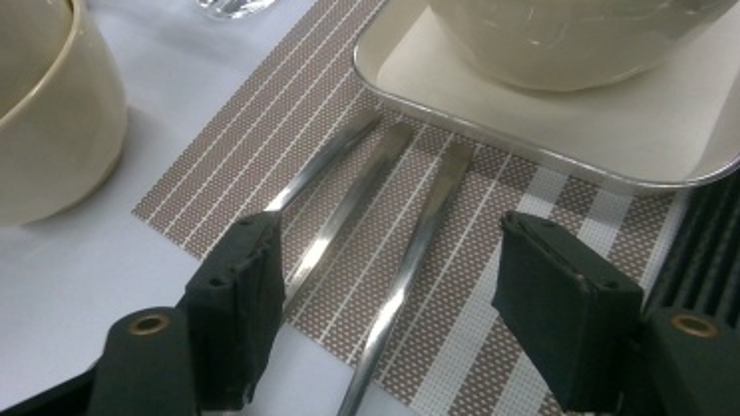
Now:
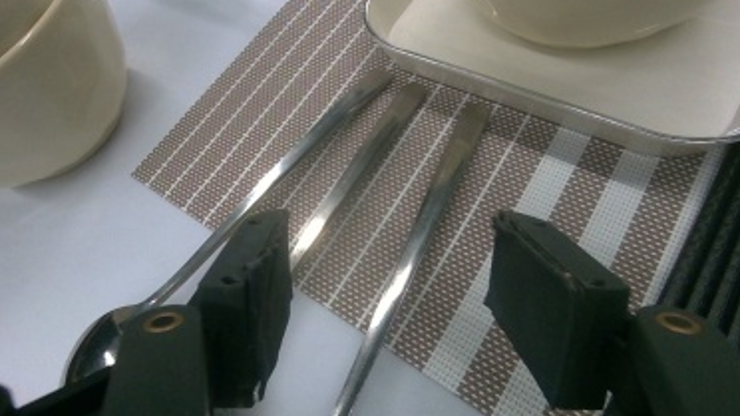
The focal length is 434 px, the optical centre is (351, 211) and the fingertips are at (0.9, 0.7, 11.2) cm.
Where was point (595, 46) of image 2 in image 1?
[572, 90]
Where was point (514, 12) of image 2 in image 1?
[491, 59]
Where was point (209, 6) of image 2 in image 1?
[206, 45]
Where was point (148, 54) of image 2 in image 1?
[147, 92]
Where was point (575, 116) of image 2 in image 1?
[552, 158]
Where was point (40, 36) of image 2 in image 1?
[47, 87]
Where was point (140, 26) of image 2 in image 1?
[140, 64]
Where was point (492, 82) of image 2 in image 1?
[472, 125]
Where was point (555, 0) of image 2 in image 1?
[527, 49]
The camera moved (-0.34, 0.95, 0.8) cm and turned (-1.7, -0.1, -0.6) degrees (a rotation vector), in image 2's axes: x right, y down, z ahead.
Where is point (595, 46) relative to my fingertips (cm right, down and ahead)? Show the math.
In image 1: (572, 90)
Lens distortion: small
Corrected for the turn = (572, 90) rotated by (1.7, 0.1, 0.6) degrees = (576, 78)
Shift in y = 78 - 46 = 32 px
Pixels from centre = 78 - 211 = -133 px
Depth = (focal length × move down - pixels from centre × move ahead) / shift = (434 × 0.95 - (-133) × 0.8) / 32 = (412.3 - (-106.4)) / 32 = 518.7 / 32 = 16.2 cm
Right of the camera = (x - centre x) × depth / focal length = (595 - 351) × 16.2 / 434 = 9.1 cm
Down from the camera = (y - centre y) × depth / focal length = (46 - 211) × 16.2 / 434 = -6.2 cm
Offset = (right, down, depth) - fingertips = (9.1, -6.2, 16.2) - (0.9, 0.7, 11.2) = (8.2, -6.9, 5.0) cm
Between the fingers? no
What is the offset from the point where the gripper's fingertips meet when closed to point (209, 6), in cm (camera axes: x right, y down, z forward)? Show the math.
In image 1: (206, 45)
Lens distortion: small
Corrected for the turn = (206, 45) rotated by (1.7, 0.1, 0.6) degrees = (207, 29)
Shift in y = 29 - 6 = 23 px
Pixels from centre = 29 - 211 = -182 px
Depth = (focal length × move down - pixels from centre × move ahead) / shift = (434 × 0.95 - (-182) × 0.8) / 23 = (412.3 - (-145.6)) / 23 = 557.9 / 23 = 24.3 cm
Right of the camera = (x - centre x) × depth / focal length = (209 - 351) × 24.3 / 434 = -8.0 cm
Down from the camera = (y - centre y) × depth / focal length = (6 - 211) × 24.3 / 434 = -11.5 cm
Offset = (right, down, depth) - fingertips = (-8.0, -11.5, 24.3) - (0.9, 0.7, 11.2) = (-8.9, -12.2, 13.1) cm
Between the fingers? no
